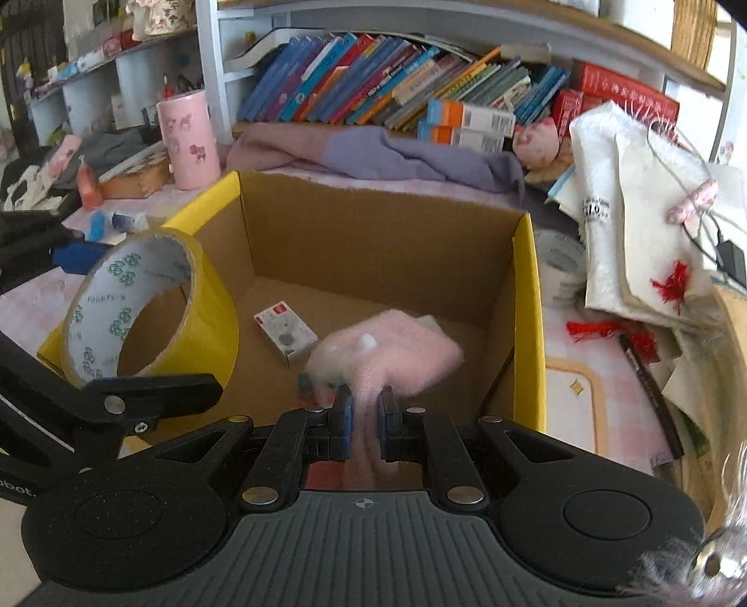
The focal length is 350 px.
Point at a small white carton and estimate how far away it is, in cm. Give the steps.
Pixel: (285, 334)
Edge pixels: (271, 342), (301, 318)
Size in pixels = √((301 - 271)² + (342 - 318)²) = 38 px
Real size ≈ 3.1 cm
Depth = focal length × real size / size in pixels = 350 × 3.1 / 38 = 28.6 cm
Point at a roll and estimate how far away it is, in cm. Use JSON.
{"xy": [210, 304], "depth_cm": 12.9}
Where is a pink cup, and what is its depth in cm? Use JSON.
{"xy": [189, 140], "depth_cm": 45.5}
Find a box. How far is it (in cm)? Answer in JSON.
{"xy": [374, 234], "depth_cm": 26.5}
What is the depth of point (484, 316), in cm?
27.8
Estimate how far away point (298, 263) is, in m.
0.313
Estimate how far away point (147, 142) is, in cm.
64.2
